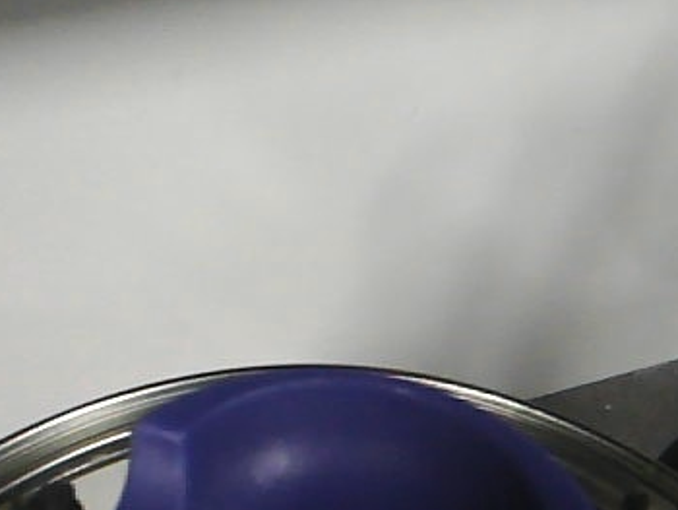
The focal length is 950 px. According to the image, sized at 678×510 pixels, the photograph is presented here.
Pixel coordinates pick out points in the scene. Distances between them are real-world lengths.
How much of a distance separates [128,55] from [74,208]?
0.070 metres

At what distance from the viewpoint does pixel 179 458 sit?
106 mm

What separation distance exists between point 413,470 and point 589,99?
37.8 cm

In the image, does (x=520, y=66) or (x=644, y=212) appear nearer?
(x=520, y=66)

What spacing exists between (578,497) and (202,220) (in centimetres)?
33.4

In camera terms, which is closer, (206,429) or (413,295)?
(206,429)

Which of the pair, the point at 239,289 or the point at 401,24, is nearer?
the point at 401,24

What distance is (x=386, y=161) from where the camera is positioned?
443 millimetres

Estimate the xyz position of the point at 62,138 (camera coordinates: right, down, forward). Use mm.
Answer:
(-113, -47, 390)

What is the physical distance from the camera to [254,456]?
0.111m

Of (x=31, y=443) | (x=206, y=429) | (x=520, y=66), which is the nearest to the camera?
(x=206, y=429)

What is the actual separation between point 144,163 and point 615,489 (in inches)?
11.21

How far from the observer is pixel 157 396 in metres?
0.181

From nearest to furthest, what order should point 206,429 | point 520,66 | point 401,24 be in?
point 206,429, point 401,24, point 520,66

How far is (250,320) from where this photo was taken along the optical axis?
18.24 inches

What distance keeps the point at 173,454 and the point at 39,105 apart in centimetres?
30.4

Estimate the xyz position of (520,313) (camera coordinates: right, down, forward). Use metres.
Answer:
(0.097, 0.031, 0.514)

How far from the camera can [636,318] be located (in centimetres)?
54.3

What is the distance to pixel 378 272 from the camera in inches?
18.62

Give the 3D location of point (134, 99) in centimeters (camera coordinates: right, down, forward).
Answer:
(-8.4, -6.3, 39.1)

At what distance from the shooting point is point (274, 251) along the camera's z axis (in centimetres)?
44.8

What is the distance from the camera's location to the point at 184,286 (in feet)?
1.449

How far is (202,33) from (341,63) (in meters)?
0.062
